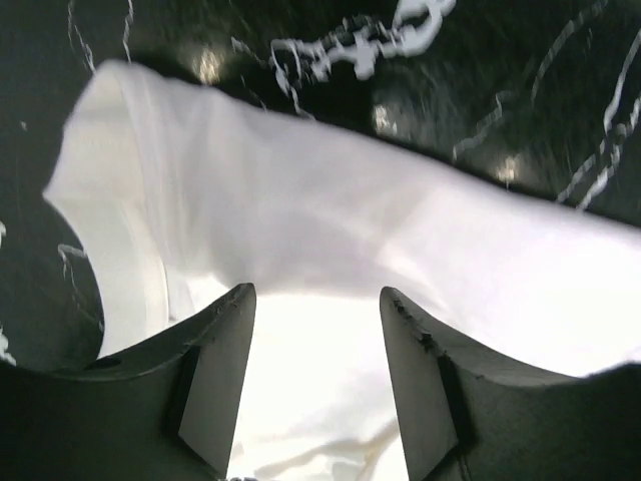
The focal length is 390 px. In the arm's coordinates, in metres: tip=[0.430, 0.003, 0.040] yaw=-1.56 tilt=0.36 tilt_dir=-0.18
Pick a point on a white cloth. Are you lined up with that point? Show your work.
White cloth: at (331, 210)
Spot straight below the gripper: (313, 262)
Offset right in the picture ≈ 0.006 m
Offset up in the picture ≈ 0.024 m
Picture right, in the arm's axes = (cos(yaw), sin(yaw)) = (cos(-1.56), sin(-1.56)) = (0.011, -1.000)
Picture up, in the arm's axes = (-sin(yaw), cos(yaw)) = (1.000, 0.011)
Move = offset right × picture right + offset up × picture up = 0.006 × (0.011, -1.000) + 0.024 × (1.000, 0.011) = (0.024, -0.006) m
New position = tip + move = (0.430, 0.003) + (0.024, -0.006) = (0.454, -0.003) m
Distance to move = √(0.024² + (-0.006)²) = 0.025 m
Lined up (within 0.02 m)? 0.025 ≥ 0.02, so no
